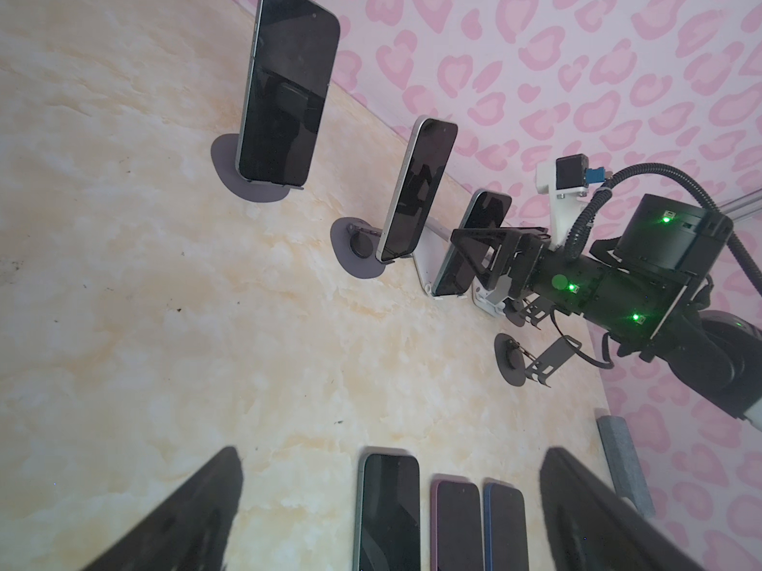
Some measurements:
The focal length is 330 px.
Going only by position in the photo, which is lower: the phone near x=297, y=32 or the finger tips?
The finger tips.
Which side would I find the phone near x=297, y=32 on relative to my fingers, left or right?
Left.
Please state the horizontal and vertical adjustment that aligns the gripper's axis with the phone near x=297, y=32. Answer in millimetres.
Left: 77 mm, up: 138 mm.
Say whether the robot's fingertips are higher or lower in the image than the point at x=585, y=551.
Higher.
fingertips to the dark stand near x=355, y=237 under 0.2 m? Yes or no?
No.
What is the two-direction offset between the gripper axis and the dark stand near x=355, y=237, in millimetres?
Left: 46 mm, down: 55 mm.
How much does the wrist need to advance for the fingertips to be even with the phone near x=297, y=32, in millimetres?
262 mm.
